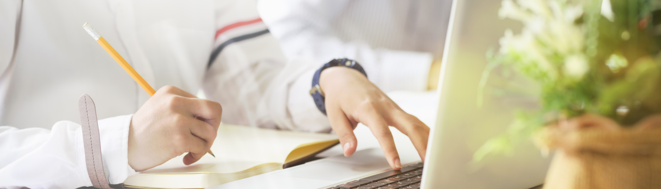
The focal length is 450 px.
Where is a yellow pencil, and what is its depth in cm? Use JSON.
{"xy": [122, 62], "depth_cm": 40.1}
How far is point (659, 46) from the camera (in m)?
0.209
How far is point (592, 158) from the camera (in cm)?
20.7
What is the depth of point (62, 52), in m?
0.429
